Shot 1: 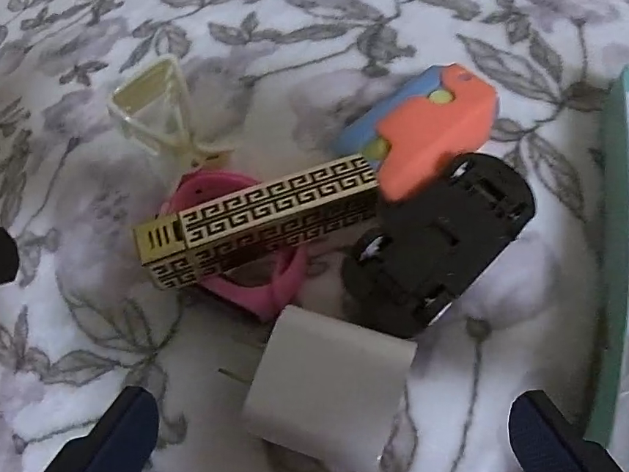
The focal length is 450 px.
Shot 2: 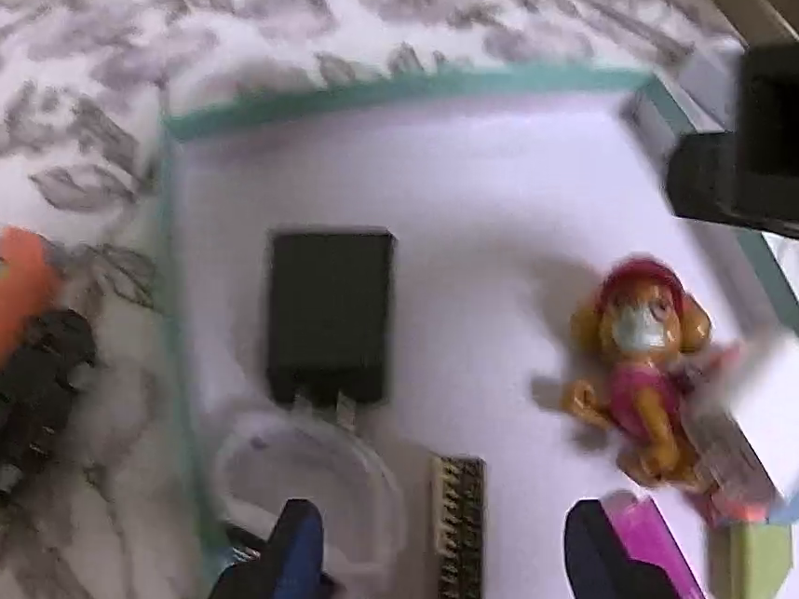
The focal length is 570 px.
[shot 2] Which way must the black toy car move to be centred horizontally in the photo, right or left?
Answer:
right
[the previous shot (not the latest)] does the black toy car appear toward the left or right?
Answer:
right
